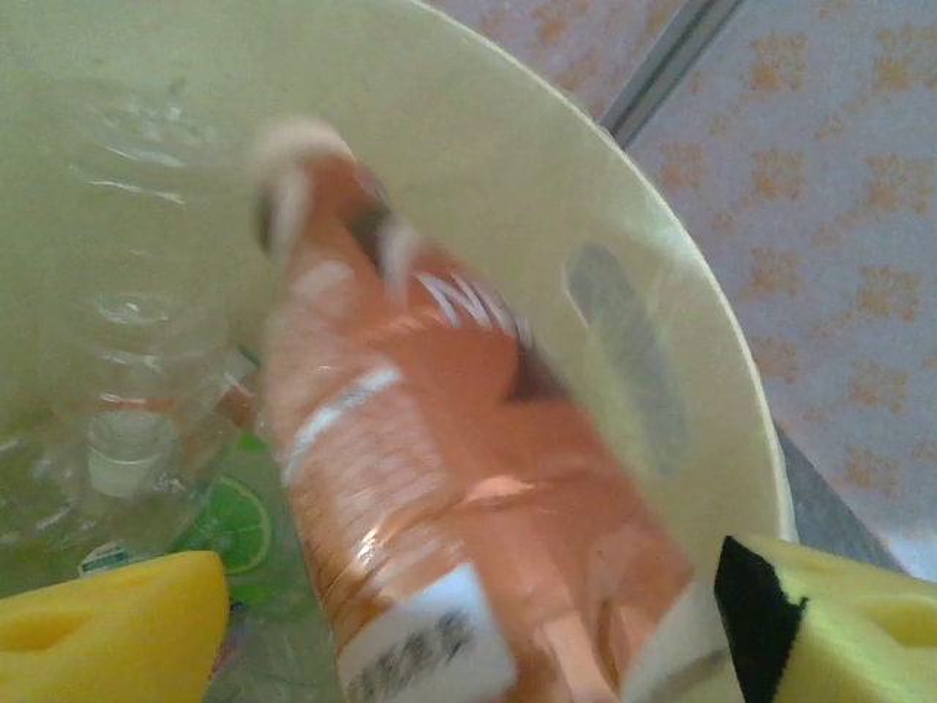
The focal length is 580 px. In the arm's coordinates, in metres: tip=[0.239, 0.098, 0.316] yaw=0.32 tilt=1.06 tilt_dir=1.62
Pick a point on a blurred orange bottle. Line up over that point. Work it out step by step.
Blurred orange bottle: at (439, 484)
Going straight down, the gripper lands at: (458, 570)
Offset right in the picture: about -0.002 m
Offset up in the picture: about 0.015 m
Picture right, in the arm's axes = (cos(yaw), sin(yaw)) = (cos(0.32), sin(0.32)) = (0.949, 0.315)
Picture up, in the arm's axes = (-sin(yaw), cos(yaw)) = (-0.315, 0.949)
Move = offset right * picture right + offset up * picture up = -0.002 * (0.949, 0.315) + 0.015 * (-0.315, 0.949) = (-0.007, 0.014) m
Goal = tip + move = (0.239, 0.098) + (-0.007, 0.014) = (0.232, 0.112) m
Distance to move = sqrt((-0.007)^2 + 0.014^2) = 0.016 m
Already lined up (within 0.02 m)? 0.016 < 0.02, so yes
